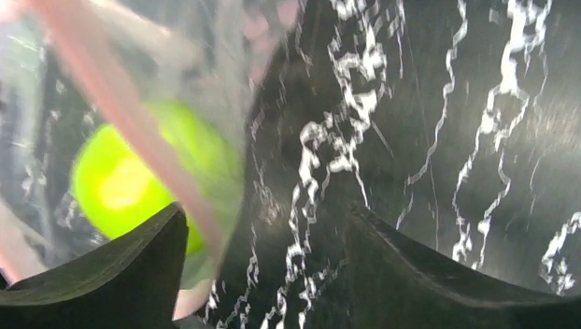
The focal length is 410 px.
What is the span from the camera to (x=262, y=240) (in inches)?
14.51

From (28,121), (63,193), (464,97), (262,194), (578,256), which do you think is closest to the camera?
(578,256)

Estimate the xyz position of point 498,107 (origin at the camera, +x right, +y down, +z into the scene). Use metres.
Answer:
(0.139, -0.039, 0.277)

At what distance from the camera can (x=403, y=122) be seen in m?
0.308

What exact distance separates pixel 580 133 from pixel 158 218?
25.6cm

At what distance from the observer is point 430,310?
7.2cm

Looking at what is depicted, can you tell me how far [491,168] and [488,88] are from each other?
54 millimetres

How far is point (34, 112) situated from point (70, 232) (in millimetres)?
203

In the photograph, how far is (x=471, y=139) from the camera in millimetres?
284

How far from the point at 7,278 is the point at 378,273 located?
1.636ft

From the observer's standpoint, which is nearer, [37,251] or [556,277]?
[556,277]

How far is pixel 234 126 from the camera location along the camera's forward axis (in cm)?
39.1

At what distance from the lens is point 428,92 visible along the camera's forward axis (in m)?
0.300

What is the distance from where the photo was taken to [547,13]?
26.4 centimetres

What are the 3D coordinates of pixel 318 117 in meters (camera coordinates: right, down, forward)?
(0.024, -0.040, 0.344)

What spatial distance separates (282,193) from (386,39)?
0.505ft

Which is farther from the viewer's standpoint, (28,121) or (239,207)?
(28,121)

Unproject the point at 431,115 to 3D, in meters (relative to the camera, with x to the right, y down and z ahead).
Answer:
(0.101, -0.036, 0.298)

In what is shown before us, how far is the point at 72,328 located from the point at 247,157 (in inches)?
12.66

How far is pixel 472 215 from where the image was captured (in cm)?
28.2

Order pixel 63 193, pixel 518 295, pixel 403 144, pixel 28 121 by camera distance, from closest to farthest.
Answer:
1. pixel 518 295
2. pixel 403 144
3. pixel 63 193
4. pixel 28 121

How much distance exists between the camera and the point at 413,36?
307 millimetres

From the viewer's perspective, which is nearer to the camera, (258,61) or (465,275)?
(465,275)
